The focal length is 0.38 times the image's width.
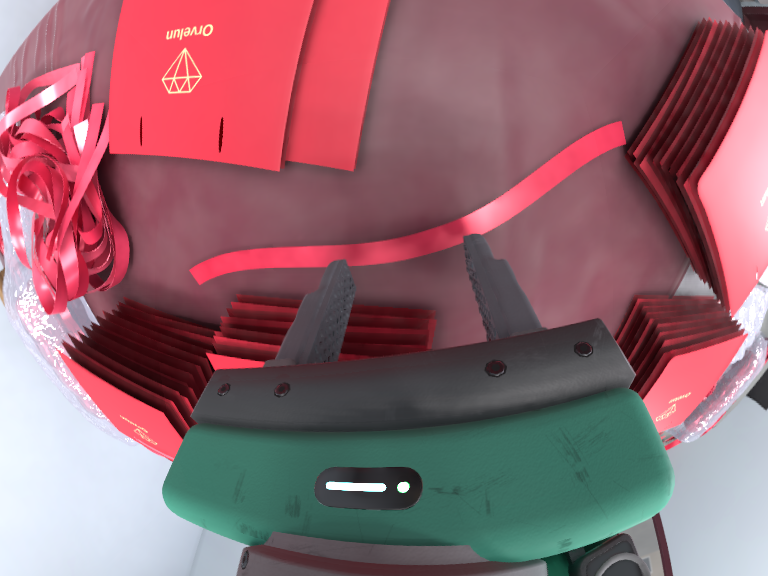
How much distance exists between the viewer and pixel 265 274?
0.194 meters

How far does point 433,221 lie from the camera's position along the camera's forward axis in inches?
6.47

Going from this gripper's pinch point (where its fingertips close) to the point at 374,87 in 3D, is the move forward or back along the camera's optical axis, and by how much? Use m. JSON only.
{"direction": "back", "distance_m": 0.027}

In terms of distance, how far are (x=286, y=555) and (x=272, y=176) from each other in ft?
0.564

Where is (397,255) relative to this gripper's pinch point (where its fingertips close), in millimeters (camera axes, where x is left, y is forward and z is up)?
(4, 25, 7)

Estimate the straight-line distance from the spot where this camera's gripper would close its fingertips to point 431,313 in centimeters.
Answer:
6.1

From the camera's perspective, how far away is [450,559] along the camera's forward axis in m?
0.027

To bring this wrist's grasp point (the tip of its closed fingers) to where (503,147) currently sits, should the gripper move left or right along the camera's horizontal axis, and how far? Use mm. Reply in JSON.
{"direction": "right", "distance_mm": 52}

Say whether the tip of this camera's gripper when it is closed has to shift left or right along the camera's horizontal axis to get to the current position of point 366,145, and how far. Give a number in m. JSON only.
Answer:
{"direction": "left", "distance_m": 0.021}

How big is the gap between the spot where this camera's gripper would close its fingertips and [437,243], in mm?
30

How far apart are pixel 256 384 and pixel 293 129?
127mm

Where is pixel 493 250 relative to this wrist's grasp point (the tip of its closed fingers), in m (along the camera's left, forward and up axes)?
(-0.056, 0.019, 0.010)

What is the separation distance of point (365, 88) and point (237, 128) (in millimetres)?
71

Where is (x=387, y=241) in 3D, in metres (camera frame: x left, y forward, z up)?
(-0.002, 0.172, 0.028)

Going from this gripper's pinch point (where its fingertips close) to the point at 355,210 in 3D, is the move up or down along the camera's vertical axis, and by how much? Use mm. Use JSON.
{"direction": "up", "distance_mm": 32}

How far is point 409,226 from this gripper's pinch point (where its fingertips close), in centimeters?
2.8

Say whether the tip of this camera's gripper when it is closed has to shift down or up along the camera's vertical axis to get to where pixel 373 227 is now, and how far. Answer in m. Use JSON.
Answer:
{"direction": "up", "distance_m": 0.023}

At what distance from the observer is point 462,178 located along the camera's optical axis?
149 mm

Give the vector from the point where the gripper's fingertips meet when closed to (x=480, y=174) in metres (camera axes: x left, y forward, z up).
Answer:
(-0.041, -0.006, 0.049)

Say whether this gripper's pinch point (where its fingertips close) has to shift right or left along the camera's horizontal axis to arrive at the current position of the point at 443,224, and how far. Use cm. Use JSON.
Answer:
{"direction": "right", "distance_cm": 2.3}
